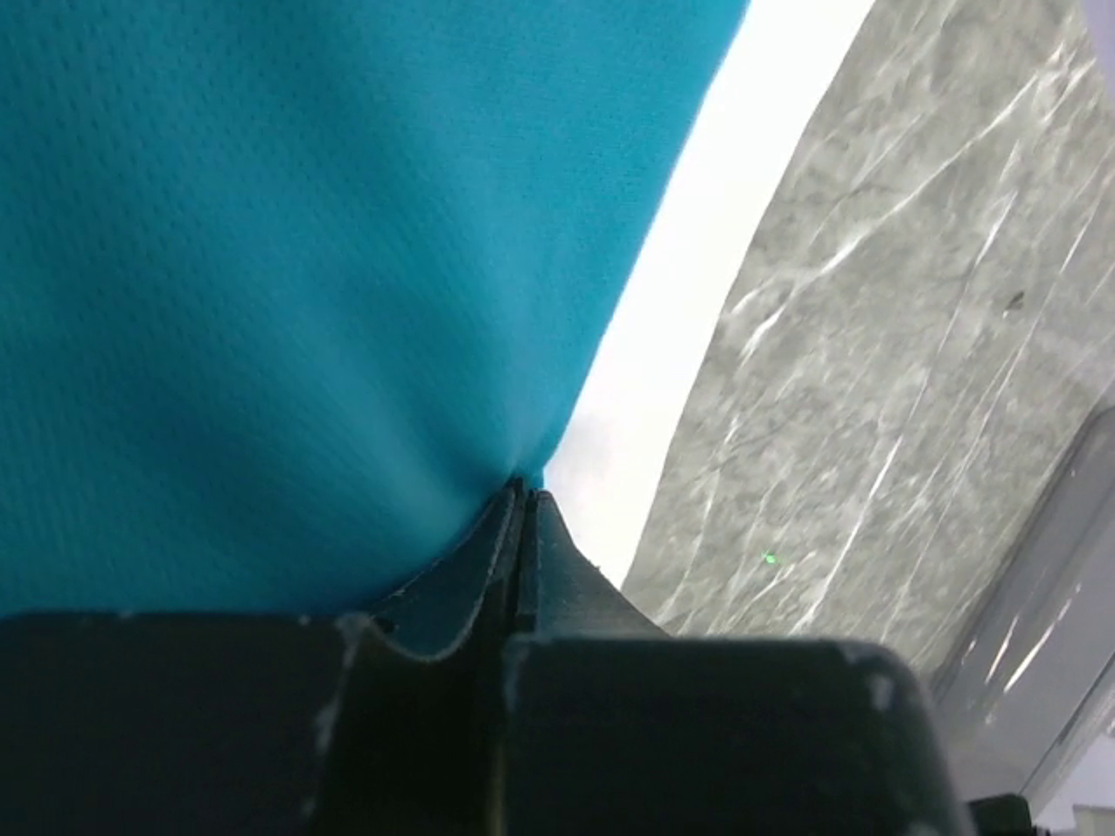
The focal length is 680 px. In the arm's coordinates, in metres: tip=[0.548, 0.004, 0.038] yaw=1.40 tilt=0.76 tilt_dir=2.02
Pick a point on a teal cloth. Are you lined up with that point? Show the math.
Teal cloth: pixel (314, 262)
Spot straight below the gripper: (527, 503)
Gap right in the picture ≈ -0.040 m
Gap up in the picture ≈ 0.059 m
Picture right, in the arm's axes = (cos(yaw), sin(yaw)) = (cos(1.40), sin(1.40)) = (0.170, 0.985)
Picture up, in the arm's axes = (-sin(yaw), cos(yaw)) = (-0.985, 0.170)
Move = gap right × picture right + gap up × picture up = -0.040 × (0.170, 0.985) + 0.059 × (-0.985, 0.170) = (-0.065, -0.029) m
Target = tip + move = (0.548, 0.004) + (-0.065, -0.029) = (0.483, -0.025) m
Length of the move = √((-0.065)² + (-0.029)²) = 0.071 m
Lined up (within 0.02 m)? 0.071 ≥ 0.02, so no
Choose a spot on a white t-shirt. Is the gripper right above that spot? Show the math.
White t-shirt: pixel (697, 296)
Spot straight below the gripper: (527, 503)
Gap right in the picture ≈ 0.054 m
Gap up in the picture ≈ 0.036 m
Picture right, in the arm's axes = (cos(yaw), sin(yaw)) = (cos(1.40), sin(1.40)) = (0.170, 0.985)
Picture up, in the arm's axes = (-sin(yaw), cos(yaw)) = (-0.985, 0.170)
Move = gap right × picture right + gap up × picture up = 0.054 × (0.170, 0.985) + 0.036 × (-0.985, 0.170) = (-0.026, 0.059) m
Target = tip + move = (0.548, 0.004) + (-0.026, 0.059) = (0.522, 0.063) m
Length of the move = √((-0.026)² + 0.059²) = 0.064 m
Lined up (within 0.02 m)? 0.064 ≥ 0.02, so no
